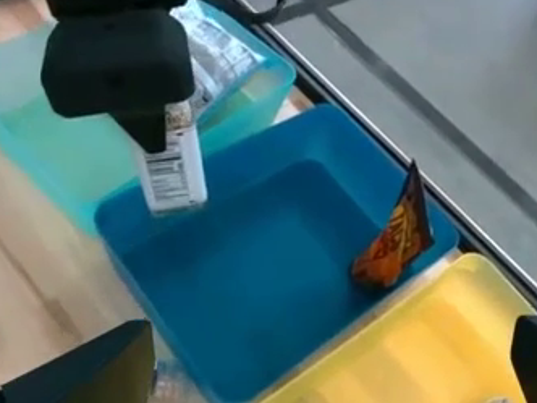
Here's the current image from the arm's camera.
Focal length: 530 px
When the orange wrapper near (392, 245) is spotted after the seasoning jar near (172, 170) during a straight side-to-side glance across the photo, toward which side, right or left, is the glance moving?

right

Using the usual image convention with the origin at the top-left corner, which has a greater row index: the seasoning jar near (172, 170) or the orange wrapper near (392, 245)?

the orange wrapper

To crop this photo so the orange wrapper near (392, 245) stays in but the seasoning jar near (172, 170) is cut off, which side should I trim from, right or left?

left

